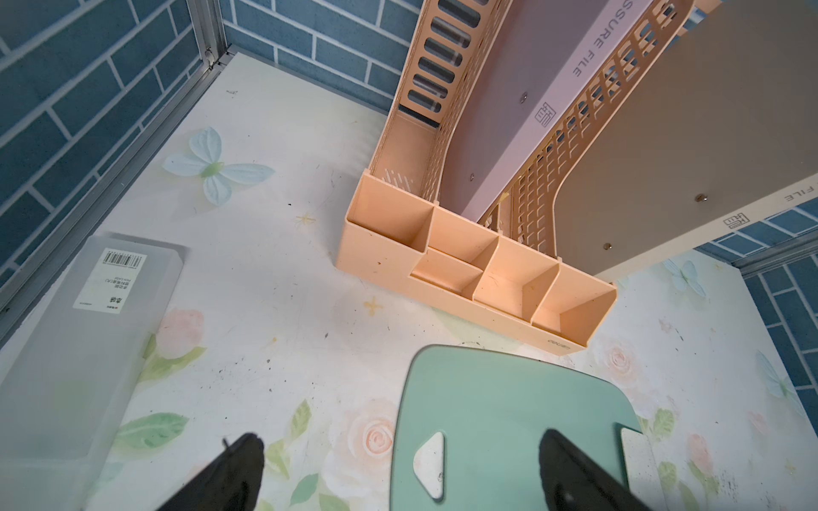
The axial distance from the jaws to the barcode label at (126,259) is 7.1 inches.
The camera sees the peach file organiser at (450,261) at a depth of 12.8 inches.
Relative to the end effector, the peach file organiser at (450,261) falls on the right.
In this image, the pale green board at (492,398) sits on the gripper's right.
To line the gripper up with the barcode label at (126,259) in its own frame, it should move 9.9 inches left and 0.8 inches down.
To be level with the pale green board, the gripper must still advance 7.0 inches.
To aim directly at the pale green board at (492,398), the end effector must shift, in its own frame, down.
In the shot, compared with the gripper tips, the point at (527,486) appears lower.
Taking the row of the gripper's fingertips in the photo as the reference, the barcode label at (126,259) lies above it.
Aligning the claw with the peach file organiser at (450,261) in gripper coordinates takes 2.2 inches right and 1.9 inches down.
